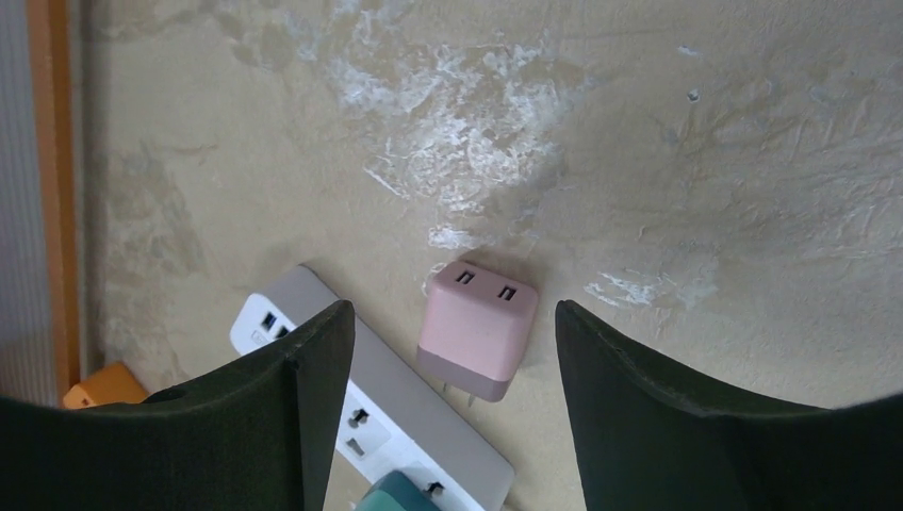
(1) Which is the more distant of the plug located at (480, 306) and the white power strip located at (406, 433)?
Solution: The white power strip.
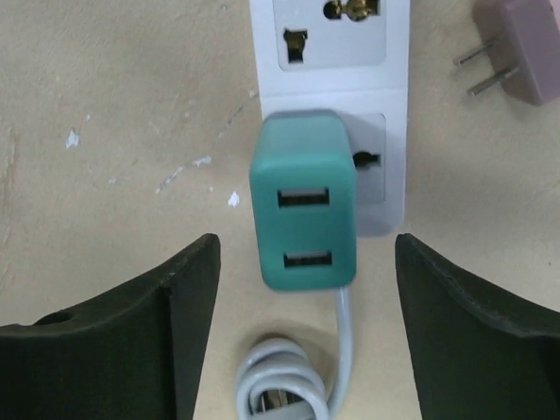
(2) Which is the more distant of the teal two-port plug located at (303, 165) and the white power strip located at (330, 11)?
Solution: The white power strip.
